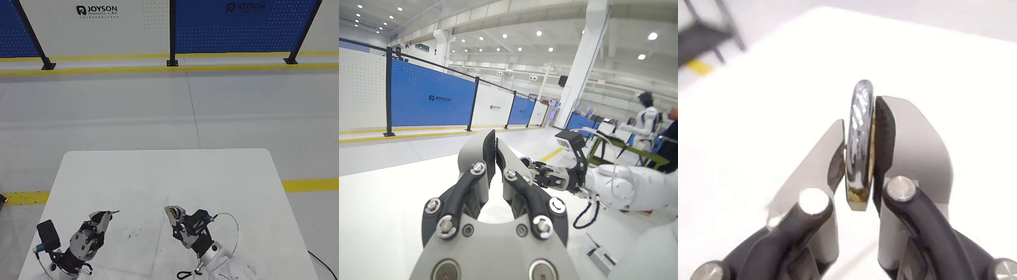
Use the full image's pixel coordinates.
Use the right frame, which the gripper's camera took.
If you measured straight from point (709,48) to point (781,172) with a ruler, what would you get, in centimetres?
98.3 centimetres
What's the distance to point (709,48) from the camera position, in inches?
44.7 inches
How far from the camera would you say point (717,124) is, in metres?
0.446 metres
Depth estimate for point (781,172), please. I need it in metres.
0.353 metres
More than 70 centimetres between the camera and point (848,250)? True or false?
false
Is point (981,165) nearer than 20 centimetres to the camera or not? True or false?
false
